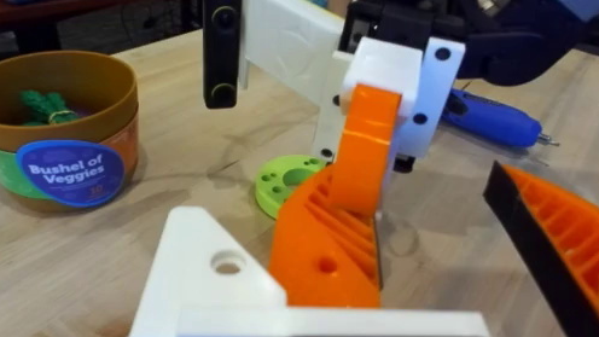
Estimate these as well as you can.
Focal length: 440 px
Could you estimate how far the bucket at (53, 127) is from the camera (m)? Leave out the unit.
0.310
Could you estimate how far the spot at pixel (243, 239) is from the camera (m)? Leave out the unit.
0.378
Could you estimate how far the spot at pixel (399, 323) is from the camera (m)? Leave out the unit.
0.084
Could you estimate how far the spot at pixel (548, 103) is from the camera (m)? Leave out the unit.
0.652
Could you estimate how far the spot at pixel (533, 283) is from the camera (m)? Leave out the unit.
0.374
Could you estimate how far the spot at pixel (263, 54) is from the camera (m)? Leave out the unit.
0.299
